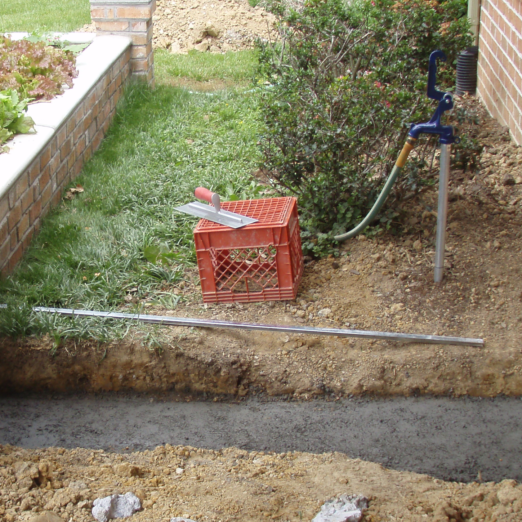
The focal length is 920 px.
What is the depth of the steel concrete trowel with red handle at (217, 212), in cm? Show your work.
Edges: (175, 209), (256, 222)
Real span ~ 37.4 cm
Apparent span = sqrt((256 - 175)**2 + (222 - 209)**2) = 82 px
Distance from the camera = focal length * real span / apparent span = 920 * 37.4 / 82 = 419.6 cm
